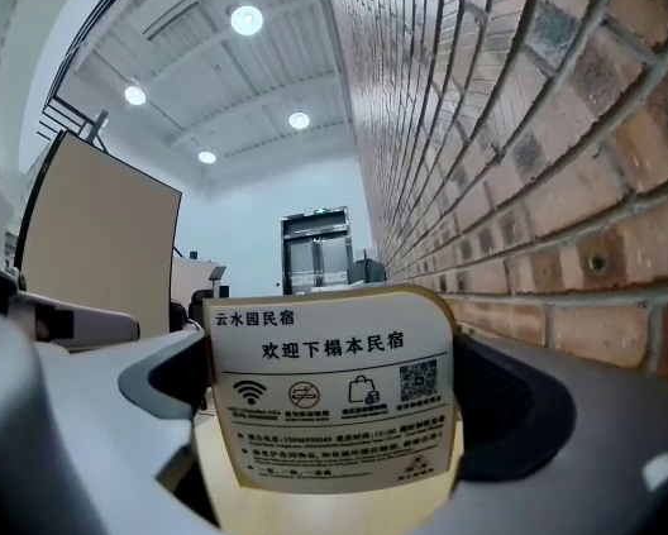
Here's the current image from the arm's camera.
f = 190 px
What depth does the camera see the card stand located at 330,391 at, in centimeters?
The depth is 7.2 cm.
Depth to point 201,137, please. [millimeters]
Around 4323 mm.
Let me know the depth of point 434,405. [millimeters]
70 mm, roughly.
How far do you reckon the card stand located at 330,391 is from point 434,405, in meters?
They're about 0.045 m apart.
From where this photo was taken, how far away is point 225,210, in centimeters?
I'd estimate 535.6 cm.
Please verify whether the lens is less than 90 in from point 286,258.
no
